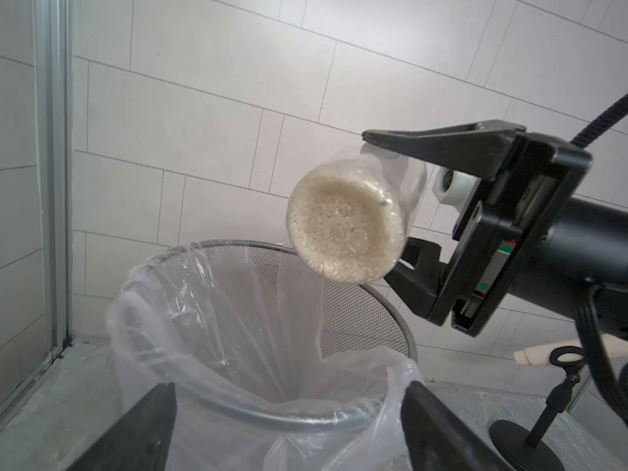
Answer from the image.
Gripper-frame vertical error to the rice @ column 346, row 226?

2.6 centimeters up

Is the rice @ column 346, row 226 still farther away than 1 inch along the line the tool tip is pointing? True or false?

True

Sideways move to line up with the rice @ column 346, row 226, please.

2.9 centimeters to the right

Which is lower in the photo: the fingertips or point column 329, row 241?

The fingertips

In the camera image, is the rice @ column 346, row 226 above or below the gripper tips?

Above

